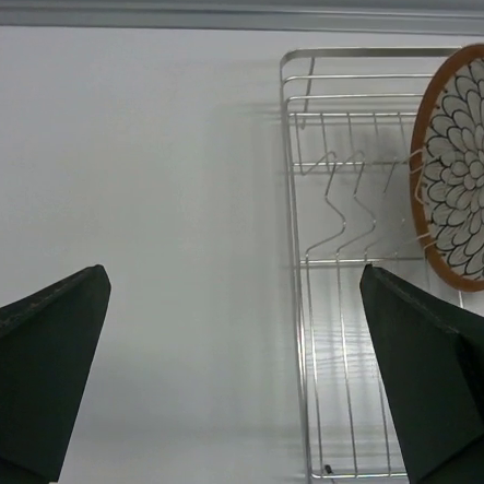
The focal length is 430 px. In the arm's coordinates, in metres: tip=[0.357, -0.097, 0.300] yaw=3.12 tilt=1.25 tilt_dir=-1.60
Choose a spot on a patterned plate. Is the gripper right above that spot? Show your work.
Patterned plate: at (482, 145)
Spot straight below the gripper: (234, 351)
Error right in the picture: about 0.216 m
Error up in the picture: about 0.161 m
Picture right, in the arm's axes = (cos(yaw), sin(yaw)) = (cos(3.12), sin(3.12)) = (-1.000, 0.022)
Picture up, in the arm's axes = (-sin(yaw), cos(yaw)) = (-0.022, -1.000)
Move = error right * picture right + error up * picture up = 0.216 * (-1.000, 0.022) + 0.161 * (-0.022, -1.000) = (-0.220, -0.156) m
Target = tip + move = (0.357, -0.097) + (-0.220, -0.156) = (0.137, -0.253) m
Distance to move = sqrt((-0.220)^2 + (-0.156)^2) = 0.270 m
Lined up (within 0.02 m)? 0.270 >= 0.02, so no
